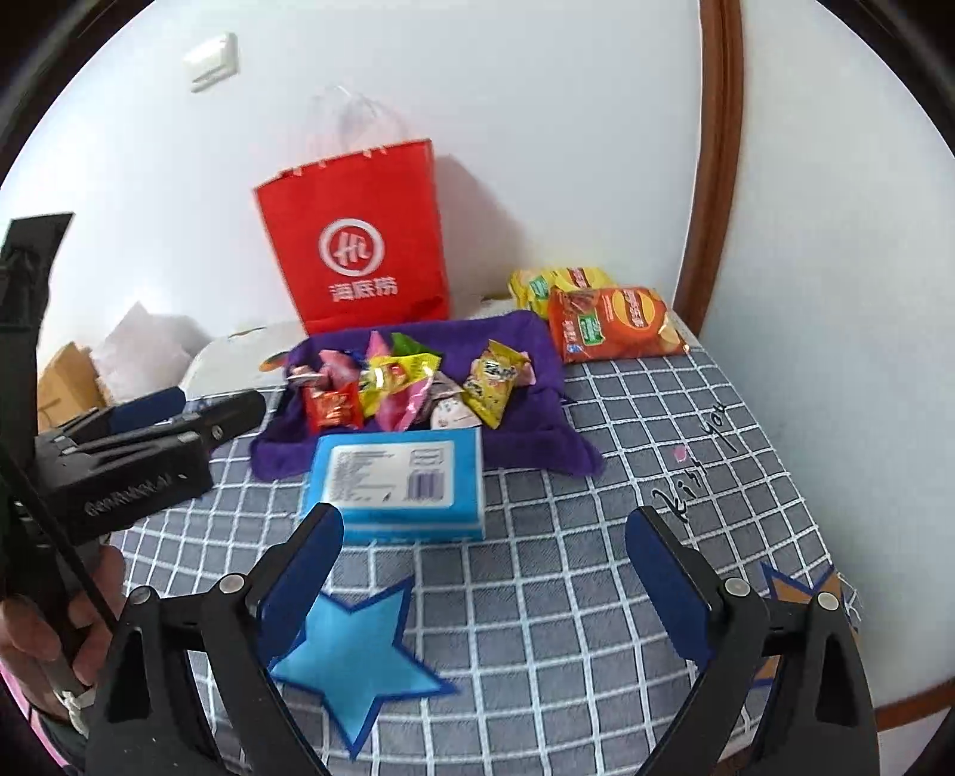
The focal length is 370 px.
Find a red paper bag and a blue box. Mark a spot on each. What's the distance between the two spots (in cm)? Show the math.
Red paper bag: at (359, 251), depth ≈ 42.6 cm
Blue box: at (394, 477), depth ≈ 30.0 cm
Gap across the image ≈ 27.5 cm
Depth gap = 42.6 - 30.0 = 12.6 cm
Straight-line distance = √(gap across the image² + depth gap²) = √(27.5² + 12.6²) = 30.2 cm
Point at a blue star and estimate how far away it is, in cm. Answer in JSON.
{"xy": [353, 650], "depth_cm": 24.1}
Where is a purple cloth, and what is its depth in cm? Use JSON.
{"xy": [537, 418], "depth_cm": 38.7}
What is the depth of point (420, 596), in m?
0.28
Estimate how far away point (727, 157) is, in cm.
41.2
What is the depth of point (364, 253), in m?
0.43
